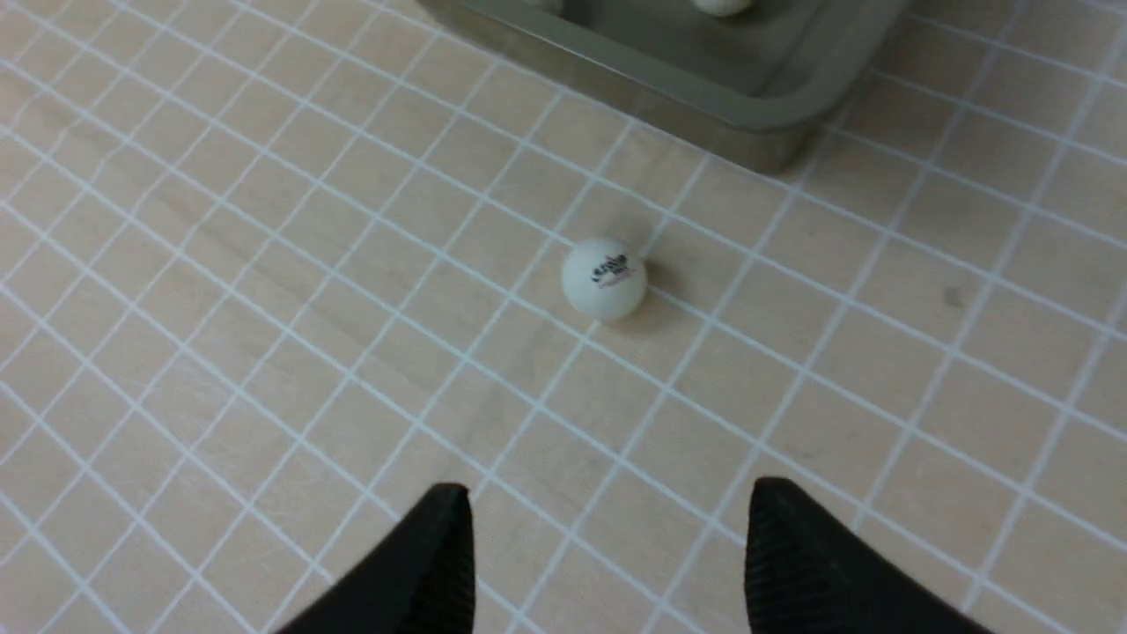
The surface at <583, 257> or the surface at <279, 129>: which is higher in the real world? surface at <583, 257>
